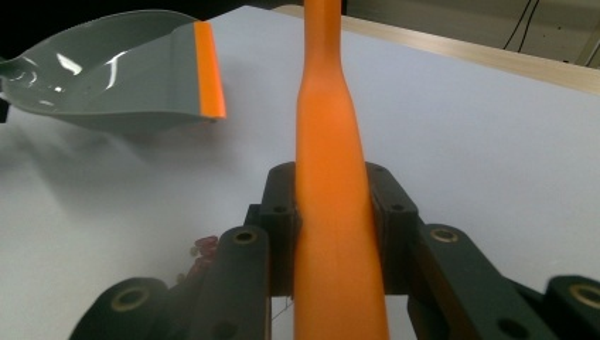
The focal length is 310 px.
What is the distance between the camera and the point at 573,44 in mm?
1067

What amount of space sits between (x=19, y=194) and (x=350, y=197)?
0.953 ft

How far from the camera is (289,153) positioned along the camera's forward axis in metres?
0.253

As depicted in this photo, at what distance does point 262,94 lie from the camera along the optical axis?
0.329 meters

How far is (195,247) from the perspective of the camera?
0.640 feet

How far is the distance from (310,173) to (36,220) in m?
0.240

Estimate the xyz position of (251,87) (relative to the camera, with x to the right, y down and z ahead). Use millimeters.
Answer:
(-54, -92, 343)

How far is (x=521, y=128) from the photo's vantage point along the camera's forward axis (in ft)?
0.816

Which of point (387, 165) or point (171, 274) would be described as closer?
point (171, 274)

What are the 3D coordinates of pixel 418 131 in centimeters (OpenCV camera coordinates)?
(10.0, -3.2, 25.9)

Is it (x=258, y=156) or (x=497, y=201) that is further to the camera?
(x=258, y=156)

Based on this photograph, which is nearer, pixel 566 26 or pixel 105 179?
pixel 105 179

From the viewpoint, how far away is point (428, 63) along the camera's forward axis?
34.4cm

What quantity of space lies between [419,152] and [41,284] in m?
0.269

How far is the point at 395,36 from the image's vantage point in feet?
1.479

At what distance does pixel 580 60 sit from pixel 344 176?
144.7cm

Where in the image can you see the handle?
(330,128)

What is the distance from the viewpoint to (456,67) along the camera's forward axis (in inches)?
12.99
